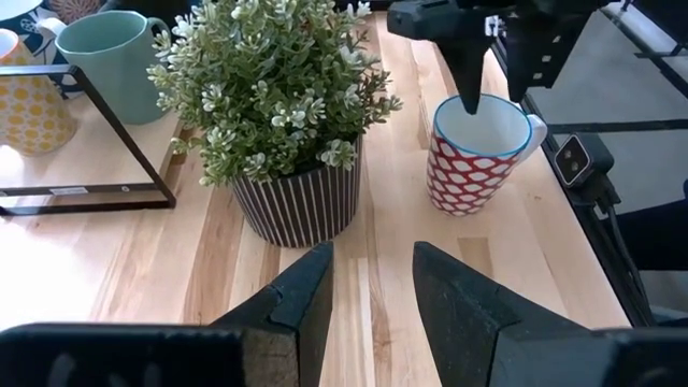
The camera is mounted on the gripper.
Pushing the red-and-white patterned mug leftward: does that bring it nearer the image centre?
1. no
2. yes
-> 2
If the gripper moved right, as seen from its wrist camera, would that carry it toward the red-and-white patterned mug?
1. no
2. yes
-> 2
